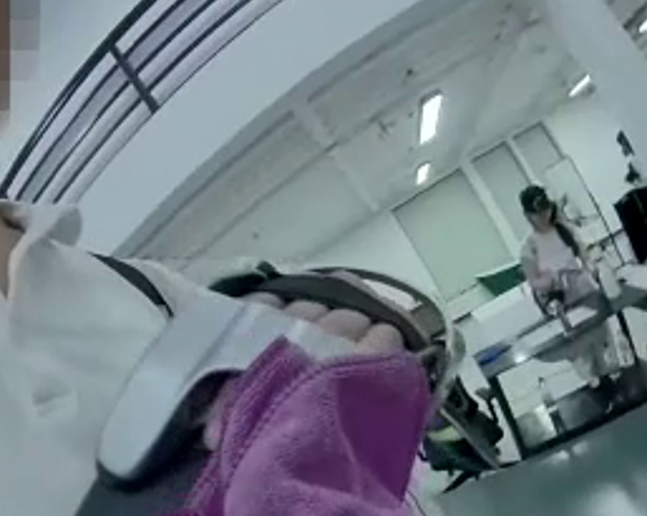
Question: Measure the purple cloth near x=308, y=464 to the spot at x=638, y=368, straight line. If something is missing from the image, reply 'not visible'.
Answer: Straight line: 8.3ft.

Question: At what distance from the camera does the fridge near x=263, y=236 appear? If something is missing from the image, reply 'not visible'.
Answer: not visible

